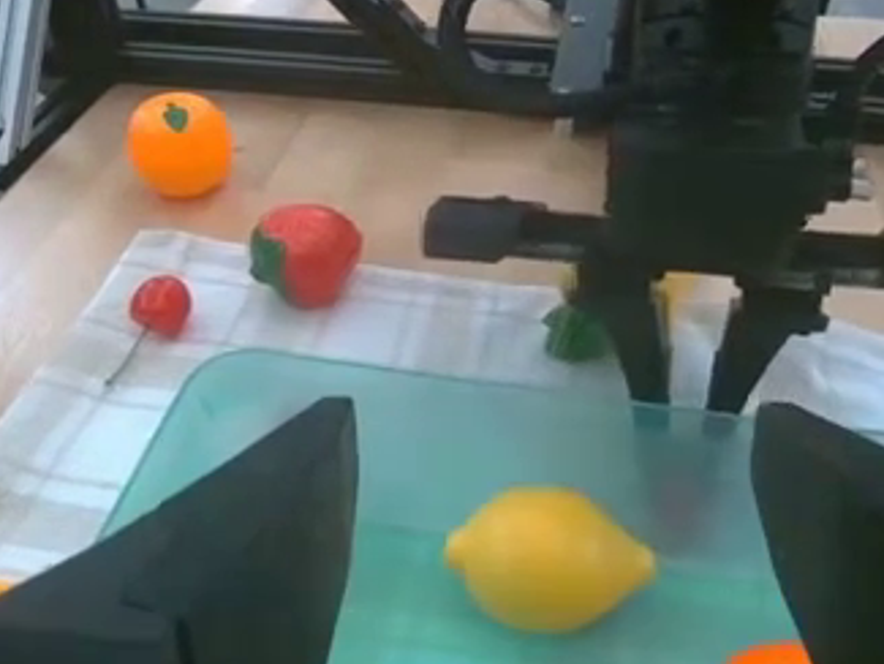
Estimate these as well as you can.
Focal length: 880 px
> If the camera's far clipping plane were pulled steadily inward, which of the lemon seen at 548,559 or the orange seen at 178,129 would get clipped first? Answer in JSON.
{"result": "the orange"}
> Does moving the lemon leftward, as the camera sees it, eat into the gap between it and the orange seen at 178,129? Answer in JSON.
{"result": "yes"}
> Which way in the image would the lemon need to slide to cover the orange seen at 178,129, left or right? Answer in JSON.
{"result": "left"}
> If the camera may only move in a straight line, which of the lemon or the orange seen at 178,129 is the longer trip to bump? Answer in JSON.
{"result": "the orange"}
